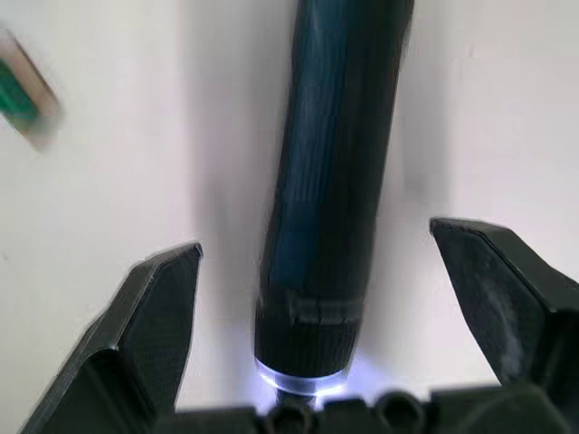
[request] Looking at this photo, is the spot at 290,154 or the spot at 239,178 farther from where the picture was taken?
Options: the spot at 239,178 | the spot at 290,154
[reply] the spot at 239,178
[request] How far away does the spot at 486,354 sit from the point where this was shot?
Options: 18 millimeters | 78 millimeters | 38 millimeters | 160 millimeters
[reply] 78 millimeters
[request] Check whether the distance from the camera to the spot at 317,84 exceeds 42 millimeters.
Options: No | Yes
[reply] Yes
